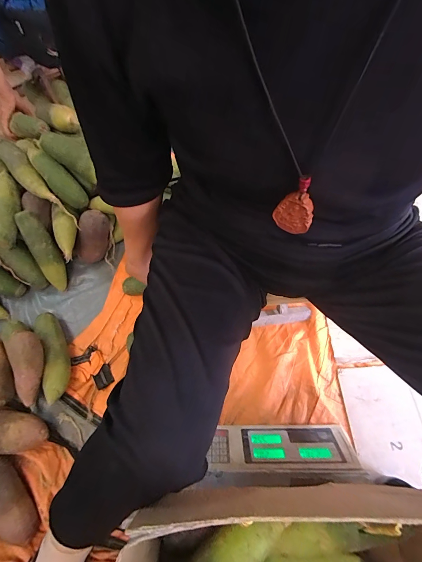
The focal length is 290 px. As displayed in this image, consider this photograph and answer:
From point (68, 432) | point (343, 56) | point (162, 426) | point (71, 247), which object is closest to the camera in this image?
point (343, 56)

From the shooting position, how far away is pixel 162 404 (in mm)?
261

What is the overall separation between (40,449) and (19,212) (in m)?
0.51

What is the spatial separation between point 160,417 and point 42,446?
0.46m

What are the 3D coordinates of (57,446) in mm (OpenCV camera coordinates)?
(-305, 330, 573)

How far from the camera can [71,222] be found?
2.238 ft

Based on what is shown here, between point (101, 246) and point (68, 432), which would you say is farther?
point (101, 246)

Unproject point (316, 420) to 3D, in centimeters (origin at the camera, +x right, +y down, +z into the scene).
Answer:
(21.8, 28.9, 59.4)

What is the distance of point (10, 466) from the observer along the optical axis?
53.5 cm

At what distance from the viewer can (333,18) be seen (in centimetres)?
14.1

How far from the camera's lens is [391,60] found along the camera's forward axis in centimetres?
15.1

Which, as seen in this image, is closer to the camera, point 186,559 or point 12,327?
point 186,559

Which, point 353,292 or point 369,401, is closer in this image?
point 353,292

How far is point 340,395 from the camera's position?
622mm

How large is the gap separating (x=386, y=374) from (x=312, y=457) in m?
0.27

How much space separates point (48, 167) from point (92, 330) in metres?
0.39

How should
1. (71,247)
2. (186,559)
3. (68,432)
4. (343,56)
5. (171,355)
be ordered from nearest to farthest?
1. (343,56)
2. (171,355)
3. (186,559)
4. (68,432)
5. (71,247)

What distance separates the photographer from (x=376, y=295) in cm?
37.8

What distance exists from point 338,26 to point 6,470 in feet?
2.45

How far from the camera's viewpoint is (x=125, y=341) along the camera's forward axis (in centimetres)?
66.6

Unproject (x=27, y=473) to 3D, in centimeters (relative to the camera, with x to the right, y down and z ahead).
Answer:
(-34.9, 36.6, 54.8)

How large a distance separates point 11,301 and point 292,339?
69.8cm

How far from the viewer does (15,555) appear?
496 millimetres
